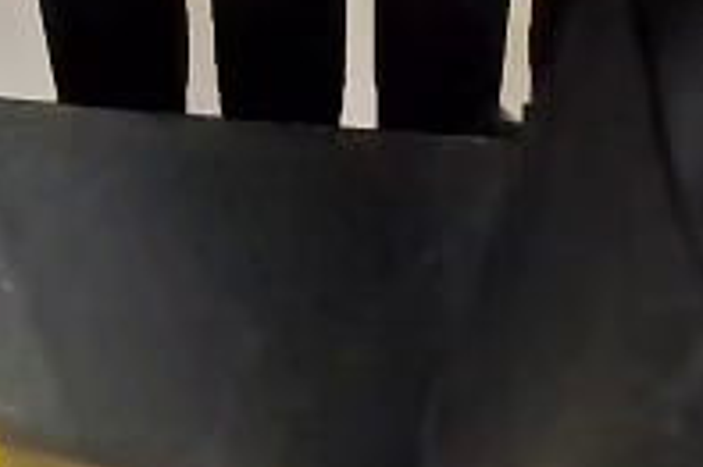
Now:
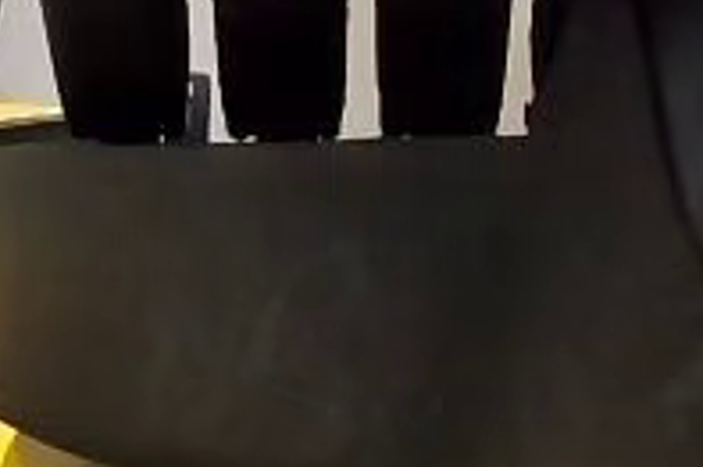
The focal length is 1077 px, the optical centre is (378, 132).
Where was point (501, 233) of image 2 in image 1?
on the gripper
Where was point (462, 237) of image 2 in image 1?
on the gripper
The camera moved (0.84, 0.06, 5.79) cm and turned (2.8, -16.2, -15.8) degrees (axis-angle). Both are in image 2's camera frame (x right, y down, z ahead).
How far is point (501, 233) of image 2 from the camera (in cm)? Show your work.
Match in image 1: it moves with the camera, so can't triangulate
Depth by eye ≈ 7.2 cm
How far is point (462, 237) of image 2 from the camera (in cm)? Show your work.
Match in image 1: it moves with the camera, so can't triangulate
Depth by eye ≈ 7.4 cm
